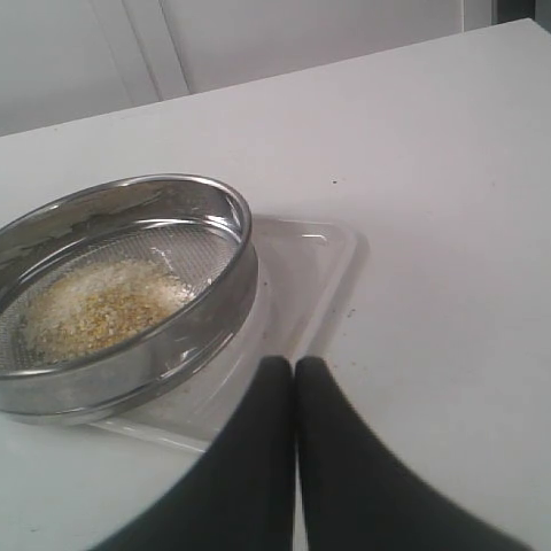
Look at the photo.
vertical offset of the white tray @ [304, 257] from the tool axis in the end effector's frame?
7.7 cm down
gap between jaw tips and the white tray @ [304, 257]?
29.9 cm
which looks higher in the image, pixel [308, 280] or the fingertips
pixel [308, 280]
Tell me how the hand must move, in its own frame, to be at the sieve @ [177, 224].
8.2 cm to the left, 6.5 cm down, 33.4 cm forward
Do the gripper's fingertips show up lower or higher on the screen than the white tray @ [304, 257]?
lower
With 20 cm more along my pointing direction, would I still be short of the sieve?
yep
